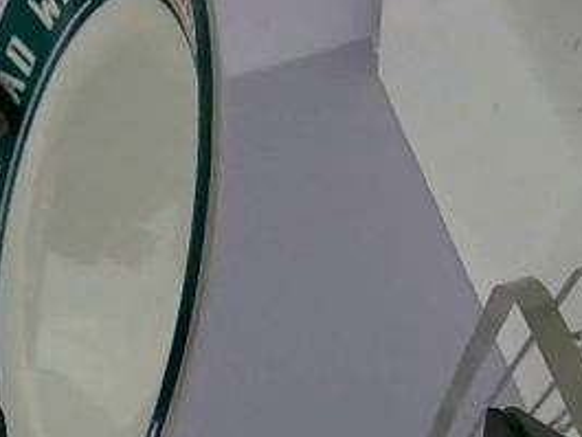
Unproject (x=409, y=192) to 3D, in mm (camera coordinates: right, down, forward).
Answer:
(110, -23, 812)

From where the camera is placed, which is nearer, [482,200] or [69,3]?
[69,3]

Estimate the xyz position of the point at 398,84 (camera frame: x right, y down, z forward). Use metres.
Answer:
(0.099, -0.121, 0.813)

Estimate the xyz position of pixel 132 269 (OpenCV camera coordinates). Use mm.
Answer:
(-48, 16, 259)

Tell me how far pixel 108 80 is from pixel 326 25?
624 millimetres

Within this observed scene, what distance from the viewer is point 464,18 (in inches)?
24.30

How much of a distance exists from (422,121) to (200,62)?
0.614 meters

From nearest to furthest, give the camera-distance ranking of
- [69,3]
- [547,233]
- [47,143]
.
1. [69,3]
2. [47,143]
3. [547,233]

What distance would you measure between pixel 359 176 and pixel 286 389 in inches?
8.67

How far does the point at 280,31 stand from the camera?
85.6cm

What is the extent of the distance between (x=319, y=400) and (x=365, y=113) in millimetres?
296

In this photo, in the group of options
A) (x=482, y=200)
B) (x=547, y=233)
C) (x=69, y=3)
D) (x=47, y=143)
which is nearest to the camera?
(x=69, y=3)

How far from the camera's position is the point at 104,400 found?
25.4cm

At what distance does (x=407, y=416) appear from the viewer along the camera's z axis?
0.707 m

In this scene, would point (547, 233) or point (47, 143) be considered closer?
point (47, 143)

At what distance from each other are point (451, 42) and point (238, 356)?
1.016 feet

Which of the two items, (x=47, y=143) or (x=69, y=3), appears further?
(x=47, y=143)

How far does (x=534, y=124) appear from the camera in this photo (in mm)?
550

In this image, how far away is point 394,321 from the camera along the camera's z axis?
0.749m

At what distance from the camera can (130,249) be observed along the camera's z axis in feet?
0.859

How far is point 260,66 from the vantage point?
34.96 inches

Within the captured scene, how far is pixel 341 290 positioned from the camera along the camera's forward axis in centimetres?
76.6

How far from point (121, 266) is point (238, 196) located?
555mm
